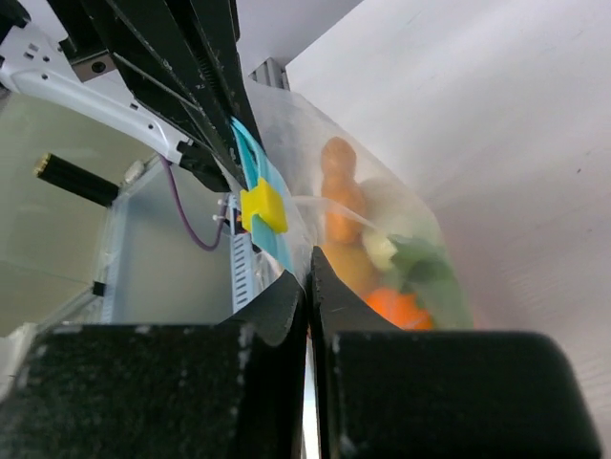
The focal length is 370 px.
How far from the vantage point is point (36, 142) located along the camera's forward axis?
1.526 m

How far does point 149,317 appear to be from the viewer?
636 mm

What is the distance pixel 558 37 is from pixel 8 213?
1.904m

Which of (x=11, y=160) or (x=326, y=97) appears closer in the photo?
(x=326, y=97)

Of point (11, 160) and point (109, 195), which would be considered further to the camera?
point (11, 160)

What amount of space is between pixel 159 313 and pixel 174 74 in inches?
22.06

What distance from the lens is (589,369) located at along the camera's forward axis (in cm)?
25.7

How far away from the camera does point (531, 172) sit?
1.094 feet

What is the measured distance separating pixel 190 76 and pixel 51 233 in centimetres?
188.1

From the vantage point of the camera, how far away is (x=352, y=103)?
523mm

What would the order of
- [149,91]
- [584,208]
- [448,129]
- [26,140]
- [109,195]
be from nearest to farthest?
1. [149,91]
2. [584,208]
3. [448,129]
4. [109,195]
5. [26,140]

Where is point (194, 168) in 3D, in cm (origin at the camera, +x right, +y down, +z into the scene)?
(-14.0, -7.6, 45.3)

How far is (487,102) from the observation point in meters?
0.388

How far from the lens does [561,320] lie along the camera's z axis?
0.277 m

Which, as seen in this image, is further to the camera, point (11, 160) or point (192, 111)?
point (11, 160)

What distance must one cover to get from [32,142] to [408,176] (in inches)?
66.96

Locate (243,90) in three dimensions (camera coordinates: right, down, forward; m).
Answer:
(-0.026, -0.055, 0.145)

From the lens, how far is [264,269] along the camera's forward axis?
19.75 inches

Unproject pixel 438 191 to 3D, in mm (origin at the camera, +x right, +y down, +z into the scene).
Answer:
(133, -41, 384)

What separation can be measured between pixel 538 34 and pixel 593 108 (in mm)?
113

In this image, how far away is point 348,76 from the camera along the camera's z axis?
551mm

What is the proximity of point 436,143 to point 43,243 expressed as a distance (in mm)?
1793

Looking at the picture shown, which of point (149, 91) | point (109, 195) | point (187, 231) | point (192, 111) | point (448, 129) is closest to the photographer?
point (192, 111)
